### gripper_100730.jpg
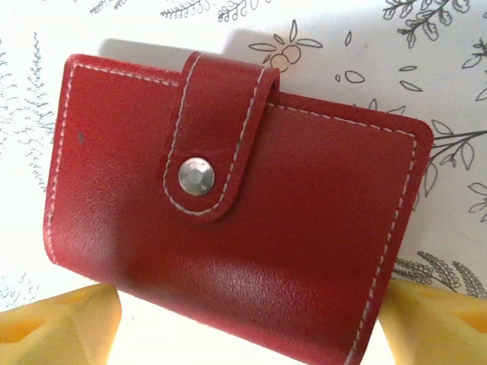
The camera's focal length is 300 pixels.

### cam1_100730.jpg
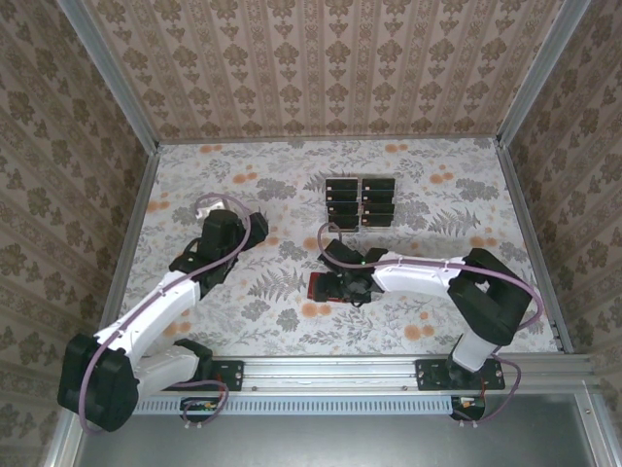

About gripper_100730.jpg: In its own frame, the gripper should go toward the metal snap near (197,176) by 1.4 centimetres to the left and 4.1 centimetres up.
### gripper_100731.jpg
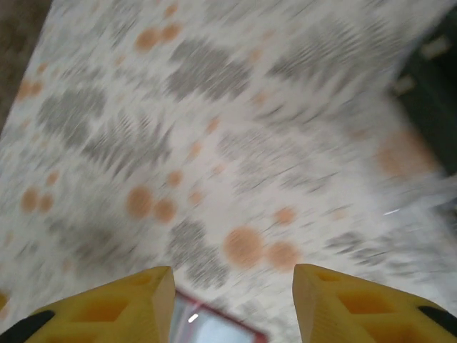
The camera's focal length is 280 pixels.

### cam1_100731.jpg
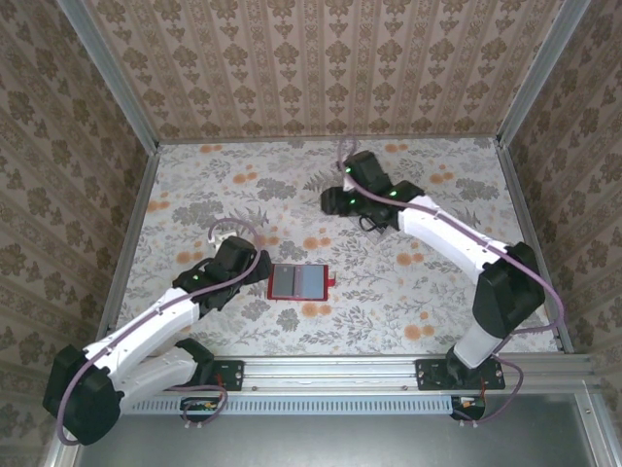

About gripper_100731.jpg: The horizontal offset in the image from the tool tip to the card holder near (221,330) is 0.9 centimetres to the left.
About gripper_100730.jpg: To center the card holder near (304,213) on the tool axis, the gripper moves 1.3 centimetres to the right and 3.3 centimetres up.
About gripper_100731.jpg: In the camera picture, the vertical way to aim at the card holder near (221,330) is down.
